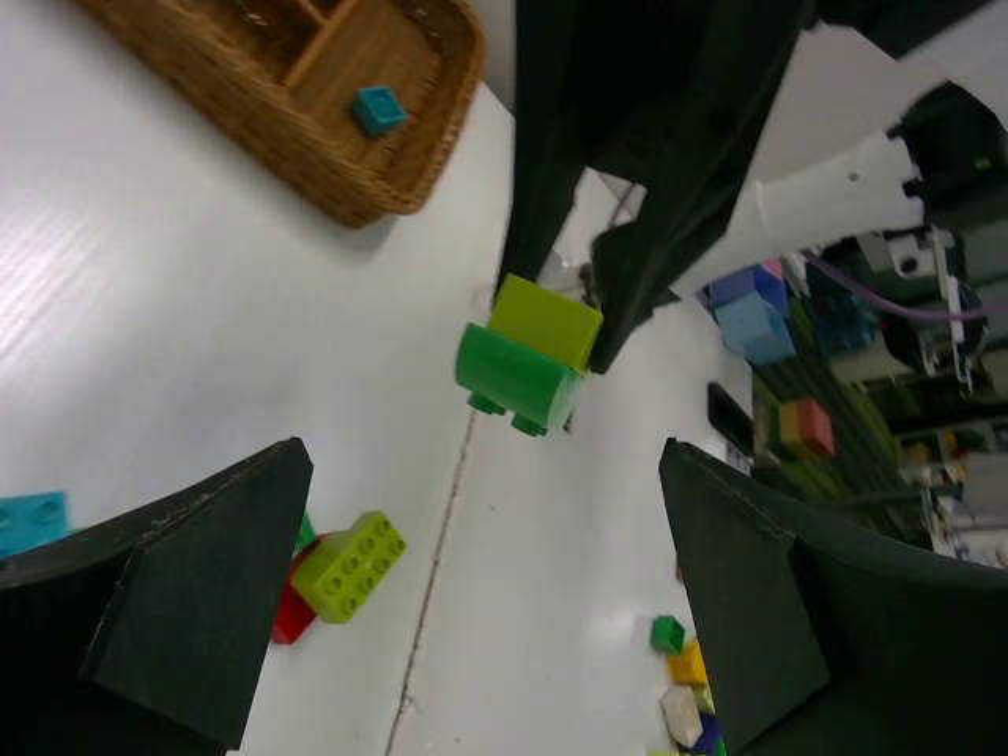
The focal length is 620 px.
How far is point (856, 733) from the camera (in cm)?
7.2
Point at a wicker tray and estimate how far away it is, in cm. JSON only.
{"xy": [222, 54], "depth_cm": 37.7}
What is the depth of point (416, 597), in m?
0.458
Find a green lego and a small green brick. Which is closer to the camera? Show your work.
Green lego: at (352, 559), depth ≈ 36.1 cm
Small green brick: at (667, 630), depth ≈ 66.3 cm
Comparison: 36.1 < 66.3
Closer to the camera: green lego
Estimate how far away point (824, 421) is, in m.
2.683
